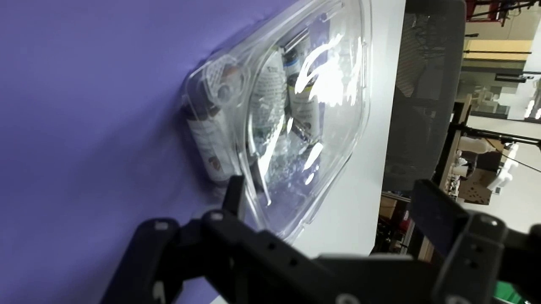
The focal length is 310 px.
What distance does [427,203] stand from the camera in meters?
0.144

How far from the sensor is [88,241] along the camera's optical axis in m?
0.165

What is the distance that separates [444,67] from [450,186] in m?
1.638

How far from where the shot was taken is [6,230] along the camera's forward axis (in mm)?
134

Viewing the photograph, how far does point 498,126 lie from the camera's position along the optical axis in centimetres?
479.0

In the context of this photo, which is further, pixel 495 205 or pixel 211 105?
pixel 495 205

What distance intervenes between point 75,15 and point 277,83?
11.1 cm

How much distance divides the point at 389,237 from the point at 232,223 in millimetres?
3723

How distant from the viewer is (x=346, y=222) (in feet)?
1.814

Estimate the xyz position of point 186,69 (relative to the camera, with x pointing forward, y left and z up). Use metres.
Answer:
(0.193, 0.053, 0.053)

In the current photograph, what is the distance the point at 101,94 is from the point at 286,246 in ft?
0.403

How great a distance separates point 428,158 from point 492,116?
517.2cm

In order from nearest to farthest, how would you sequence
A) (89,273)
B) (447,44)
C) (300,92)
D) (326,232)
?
(89,273)
(300,92)
(326,232)
(447,44)

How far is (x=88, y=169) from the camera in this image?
15.7cm

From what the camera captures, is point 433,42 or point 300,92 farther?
point 433,42

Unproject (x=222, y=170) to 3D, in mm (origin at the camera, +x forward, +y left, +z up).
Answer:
(201, 32, -11)

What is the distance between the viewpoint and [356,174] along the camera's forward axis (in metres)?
0.544

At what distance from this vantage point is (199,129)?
186mm

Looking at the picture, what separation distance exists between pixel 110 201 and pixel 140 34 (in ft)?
0.301

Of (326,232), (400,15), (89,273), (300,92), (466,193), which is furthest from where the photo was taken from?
(466,193)

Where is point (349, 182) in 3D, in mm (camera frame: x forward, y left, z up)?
(521, -130, -49)

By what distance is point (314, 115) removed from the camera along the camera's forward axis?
0.251 meters
